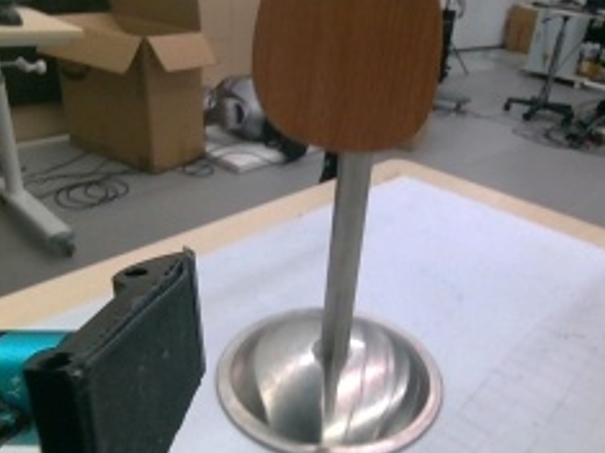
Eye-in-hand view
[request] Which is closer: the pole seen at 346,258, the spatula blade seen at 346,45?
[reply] The spatula blade
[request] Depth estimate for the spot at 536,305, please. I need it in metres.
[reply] 0.47 m
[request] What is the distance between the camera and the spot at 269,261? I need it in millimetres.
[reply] 519 mm
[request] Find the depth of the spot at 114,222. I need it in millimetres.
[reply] 1913 mm
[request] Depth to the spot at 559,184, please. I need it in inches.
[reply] 104 in
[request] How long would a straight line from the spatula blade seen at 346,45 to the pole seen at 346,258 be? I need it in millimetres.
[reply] 134 mm
